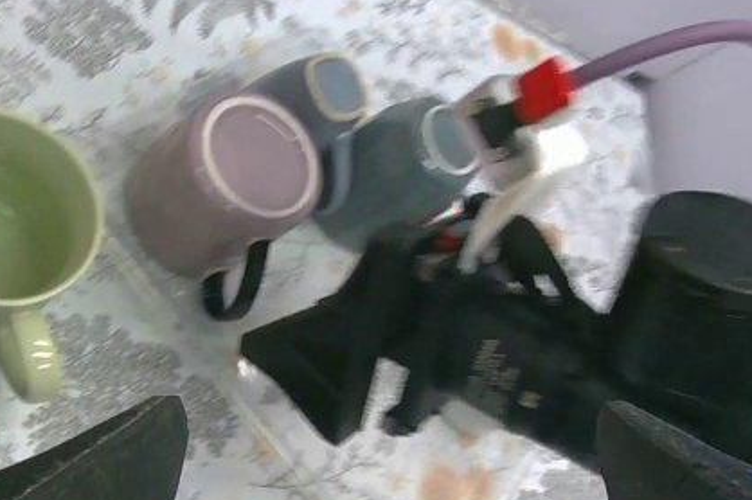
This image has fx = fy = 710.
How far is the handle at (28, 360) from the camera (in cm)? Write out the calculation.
Real size ≈ 4.0 cm
Edge pixels: (10, 313), (44, 401)
Size in pixels = √((44 - 10)² + (401 - 313)²) = 94 px
Distance from the camera = focal length × real size / size in pixels = 710 × 4.0 / 94 = 30.2 cm
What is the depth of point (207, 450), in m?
0.423
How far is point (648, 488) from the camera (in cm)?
12.1
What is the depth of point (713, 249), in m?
0.220
